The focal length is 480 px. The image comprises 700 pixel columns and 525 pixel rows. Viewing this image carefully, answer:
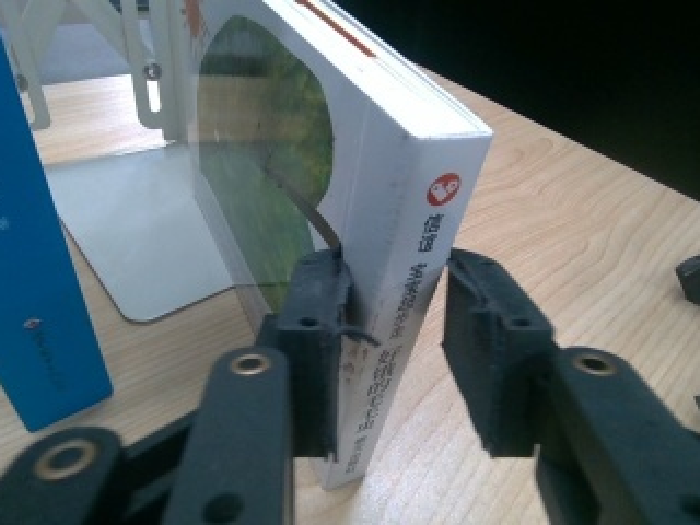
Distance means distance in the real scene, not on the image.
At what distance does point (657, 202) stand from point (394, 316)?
1.089ft

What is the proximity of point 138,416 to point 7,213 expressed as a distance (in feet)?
0.284

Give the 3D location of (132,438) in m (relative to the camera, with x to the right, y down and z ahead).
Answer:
(-0.074, 0.060, 0.159)

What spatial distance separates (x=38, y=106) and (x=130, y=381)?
0.170 meters

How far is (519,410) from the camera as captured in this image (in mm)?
76

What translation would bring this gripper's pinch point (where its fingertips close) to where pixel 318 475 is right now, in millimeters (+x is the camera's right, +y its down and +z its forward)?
(-19, 64, 45)

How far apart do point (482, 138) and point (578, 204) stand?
11.10 inches

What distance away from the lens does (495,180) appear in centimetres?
33.0

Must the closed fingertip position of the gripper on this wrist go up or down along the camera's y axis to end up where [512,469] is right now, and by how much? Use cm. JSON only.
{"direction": "down", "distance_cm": 6.8}

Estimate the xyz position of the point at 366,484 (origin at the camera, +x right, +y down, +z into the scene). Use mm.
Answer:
(5, 75, 160)

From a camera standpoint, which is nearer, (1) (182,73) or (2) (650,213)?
(1) (182,73)

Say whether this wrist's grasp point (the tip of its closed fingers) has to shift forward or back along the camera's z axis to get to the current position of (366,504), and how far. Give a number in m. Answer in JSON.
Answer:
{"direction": "forward", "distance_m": 0.042}

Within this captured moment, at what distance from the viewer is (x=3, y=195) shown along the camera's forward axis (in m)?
0.107

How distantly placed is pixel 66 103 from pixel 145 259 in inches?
7.01

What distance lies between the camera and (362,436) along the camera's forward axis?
13.2cm

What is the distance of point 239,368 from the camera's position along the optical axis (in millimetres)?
68

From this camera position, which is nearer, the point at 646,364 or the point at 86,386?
the point at 86,386

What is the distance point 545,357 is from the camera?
7.4 centimetres

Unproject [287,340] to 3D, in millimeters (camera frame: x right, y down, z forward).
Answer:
(-10, 12, 74)

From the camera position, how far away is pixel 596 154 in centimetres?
38.8

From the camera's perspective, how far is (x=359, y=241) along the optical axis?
0.090m

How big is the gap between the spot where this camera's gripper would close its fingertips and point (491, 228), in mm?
190

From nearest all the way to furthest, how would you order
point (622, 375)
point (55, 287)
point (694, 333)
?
point (622, 375)
point (55, 287)
point (694, 333)

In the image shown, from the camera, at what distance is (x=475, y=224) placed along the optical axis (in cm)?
28.5

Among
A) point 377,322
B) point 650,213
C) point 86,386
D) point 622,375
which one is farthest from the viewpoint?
point 650,213

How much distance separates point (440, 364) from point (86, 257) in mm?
167

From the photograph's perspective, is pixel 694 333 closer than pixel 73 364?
No
